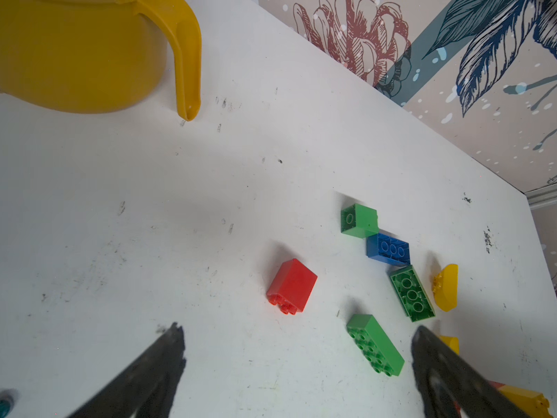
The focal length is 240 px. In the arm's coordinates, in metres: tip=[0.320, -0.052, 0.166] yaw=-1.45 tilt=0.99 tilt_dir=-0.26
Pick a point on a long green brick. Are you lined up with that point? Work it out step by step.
Long green brick: pixel (366, 331)
Where the gripper would land if lowered straight down: (214, 326)
Gap right in the picture ≈ 0.156 m
Gap up in the picture ≈ -0.007 m
Picture right, in the arm's axes = (cos(yaw), sin(yaw)) = (cos(-1.45), sin(-1.45)) = (0.121, -0.993)
Picture up, in the arm's axes = (-sin(yaw), cos(yaw)) = (0.993, 0.121)
Move = gap right × picture right + gap up × picture up = 0.156 × (0.121, -0.993) + (-0.007) × (0.993, 0.121) = (0.012, -0.156) m
New position = tip + move = (0.320, -0.052) + (0.012, -0.156) = (0.332, -0.208) m
Distance to move = √(0.012² + (-0.156)²) = 0.156 m
Lined up (within 0.02 m)? 0.156 ≥ 0.02, so no
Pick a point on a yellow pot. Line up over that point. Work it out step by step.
Yellow pot: pixel (76, 55)
Where the gripper would land if lowered straight down: (214, 326)
Gap right in the picture ≈ -0.132 m
Gap up in the picture ≈ 0.162 m
Picture right, in the arm's axes = (cos(yaw), sin(yaw)) = (cos(-1.45), sin(-1.45)) = (0.121, -0.993)
Picture up, in the arm's axes = (-sin(yaw), cos(yaw)) = (0.993, 0.121)
Move = gap right × picture right + gap up × picture up = -0.132 × (0.121, -0.993) + 0.162 × (0.993, 0.121) = (0.145, 0.151) m
New position = tip + move = (0.320, -0.052) + (0.145, 0.151) = (0.465, 0.099) m
Distance to move = √(0.145² + 0.151²) = 0.209 m
Already lined up (within 0.02 m)? 0.209 ≥ 0.02, so no
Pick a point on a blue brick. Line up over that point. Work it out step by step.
Blue brick: pixel (389, 250)
Where the gripper would land if lowered straight down: (214, 326)
Gap right in the picture ≈ 0.220 m
Gap up in the picture ≈ 0.086 m
Picture right, in the arm's axes = (cos(yaw), sin(yaw)) = (cos(-1.45), sin(-1.45)) = (0.121, -0.993)
Picture up, in the arm's axes = (-sin(yaw), cos(yaw)) = (0.993, 0.121)
Move = gap right × picture right + gap up × picture up = 0.220 × (0.121, -0.993) + 0.086 × (0.993, 0.121) = (0.112, -0.208) m
New position = tip + move = (0.320, -0.052) + (0.112, -0.208) = (0.432, -0.260) m
Distance to move = √(0.112² + (-0.208)²) = 0.236 m
Already lined up (within 0.02 m)? 0.236 ≥ 0.02, so no
